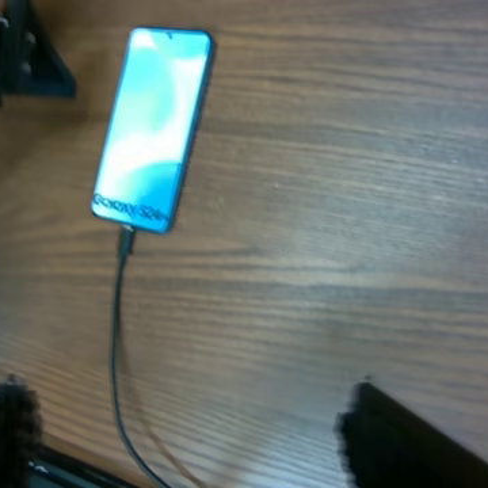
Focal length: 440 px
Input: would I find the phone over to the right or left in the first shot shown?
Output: left
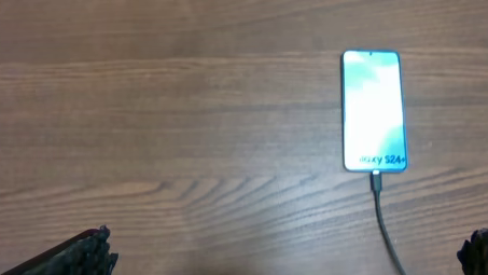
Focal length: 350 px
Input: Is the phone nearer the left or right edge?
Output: right
